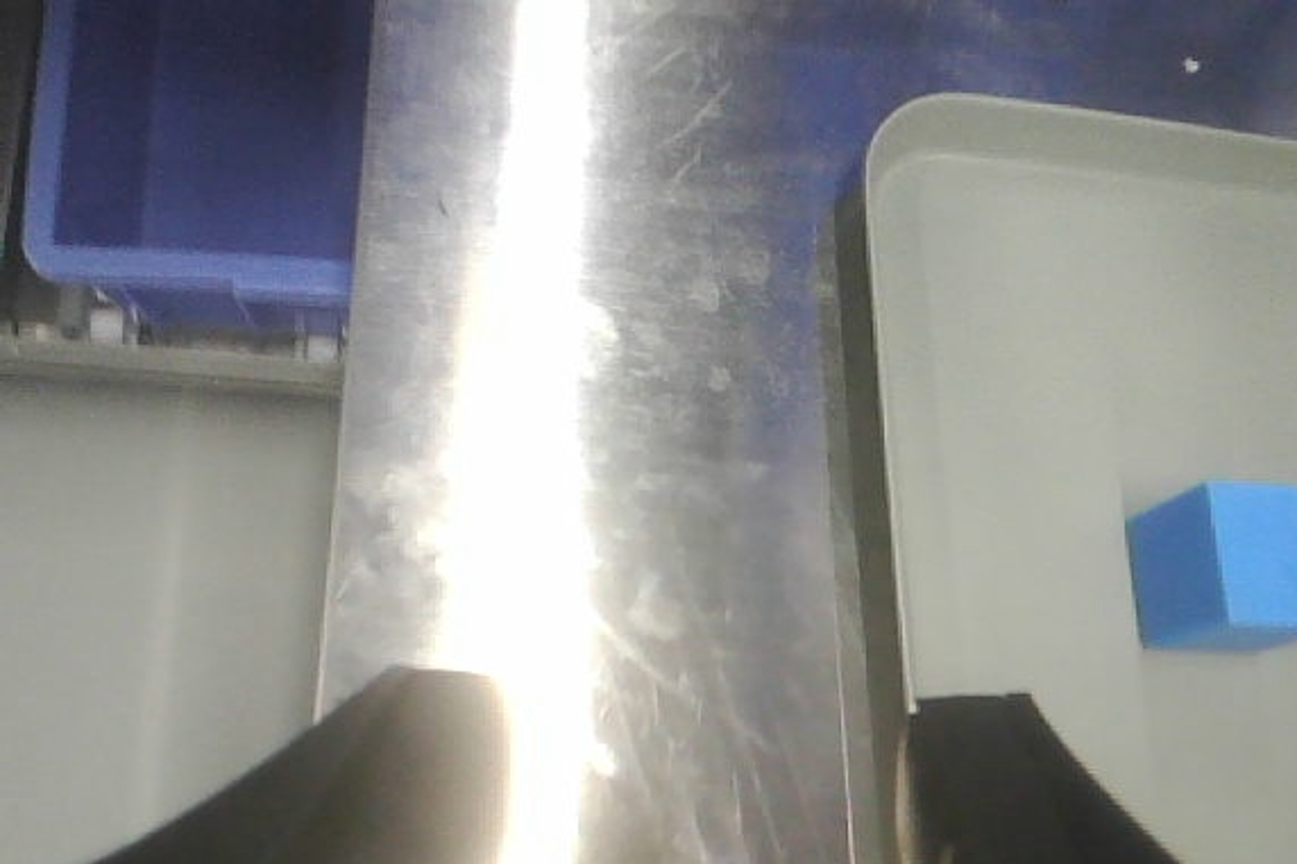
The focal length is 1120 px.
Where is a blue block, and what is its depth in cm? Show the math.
Pixel: (1236, 565)
Endpoints: (1227, 481), (1251, 650)
Apparent span = √((1251 - 1227)² + (650 - 481)²) = 171 px
Real span ≈ 4.3 cm
Distance from the camera = focal length × real span / apparent span = 1120 × 4.3 / 171 = 28.2 cm
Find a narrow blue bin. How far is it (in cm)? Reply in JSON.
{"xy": [198, 123], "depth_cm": 79.8}
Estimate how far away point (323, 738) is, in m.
0.099
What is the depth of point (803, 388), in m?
0.293
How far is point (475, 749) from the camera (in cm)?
11.6
